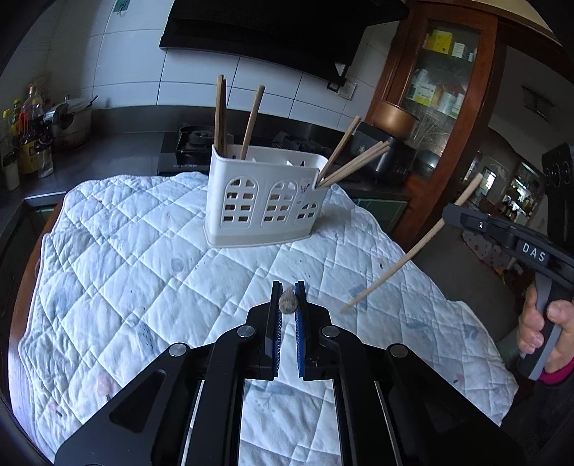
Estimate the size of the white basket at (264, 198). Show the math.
Actual size ≈ 15.6 cm
Edge pixels: (262, 245), (271, 148)
Apparent size = √((271 − 262)² + (245 − 148)²) = 97 px
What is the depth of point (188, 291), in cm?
25.0
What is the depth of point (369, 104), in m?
1.17
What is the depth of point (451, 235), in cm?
310.0
